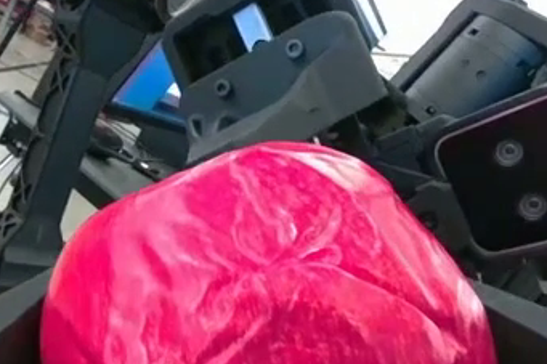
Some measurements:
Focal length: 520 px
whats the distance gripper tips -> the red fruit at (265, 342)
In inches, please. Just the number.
1.6
